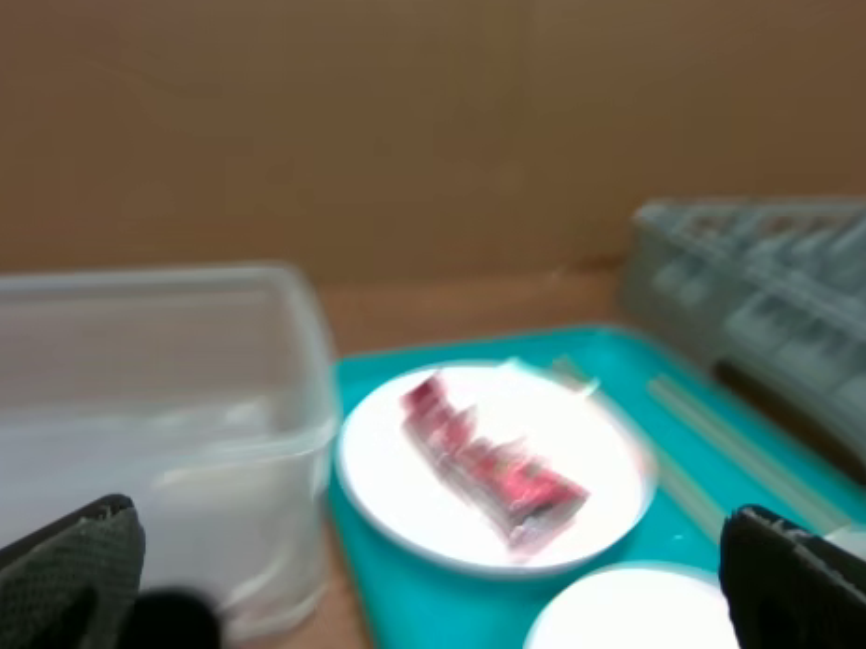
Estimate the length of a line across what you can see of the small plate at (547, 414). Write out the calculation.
Physical size ~ 18.2 cm
Opposite edges: (351, 412), (633, 525)
Size in pixels = sqrt((633 - 351)**2 + (525 - 412)**2) = 304 px
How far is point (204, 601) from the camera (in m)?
0.239
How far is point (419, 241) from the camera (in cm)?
65.1
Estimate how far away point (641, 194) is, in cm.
71.6
